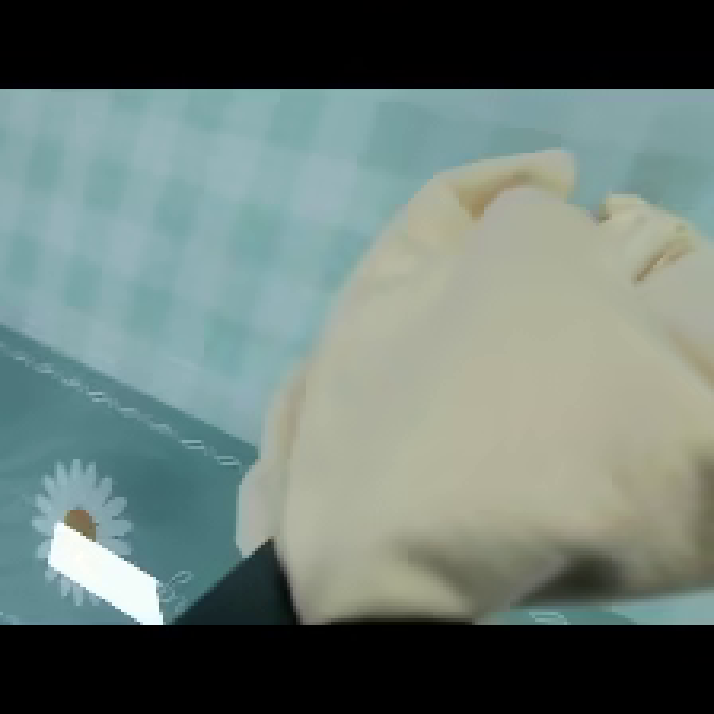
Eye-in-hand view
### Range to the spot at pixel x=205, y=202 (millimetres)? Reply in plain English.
The camera is separated from the spot at pixel x=205, y=202 by 541 mm.

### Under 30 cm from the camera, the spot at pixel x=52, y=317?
no

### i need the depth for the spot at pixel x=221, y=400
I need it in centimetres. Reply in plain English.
The z-distance from the camera to the spot at pixel x=221, y=400 is 54.3 cm.

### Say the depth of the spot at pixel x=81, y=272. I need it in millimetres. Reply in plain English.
The range from the camera to the spot at pixel x=81, y=272 is 626 mm.

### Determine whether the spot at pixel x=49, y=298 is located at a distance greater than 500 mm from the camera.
yes

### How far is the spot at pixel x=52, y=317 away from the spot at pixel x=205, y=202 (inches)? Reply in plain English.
The estimated distance from the spot at pixel x=205, y=202 to the spot at pixel x=52, y=317 is 7.8 in.

